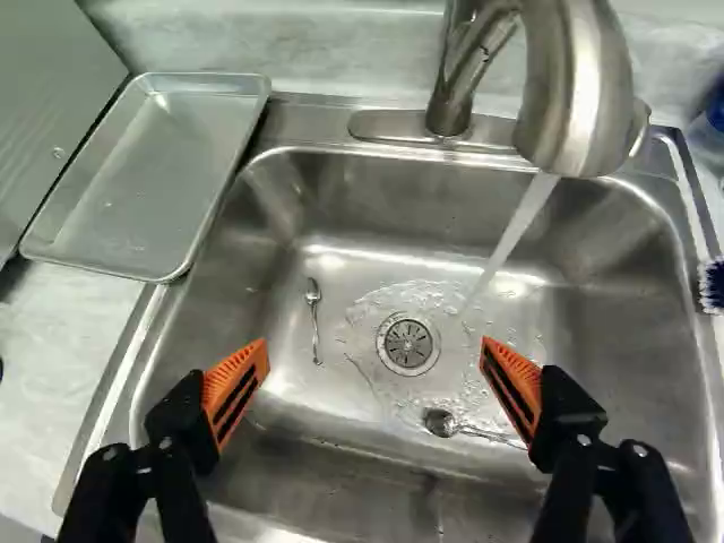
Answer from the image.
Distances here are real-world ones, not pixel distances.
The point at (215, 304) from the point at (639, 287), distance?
It's about 48.8 cm.
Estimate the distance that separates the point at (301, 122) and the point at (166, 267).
Roughly 24.4 cm in a straight line.
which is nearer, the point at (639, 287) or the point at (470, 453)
The point at (639, 287) is in front.
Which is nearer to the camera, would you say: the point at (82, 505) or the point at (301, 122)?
The point at (82, 505) is in front.
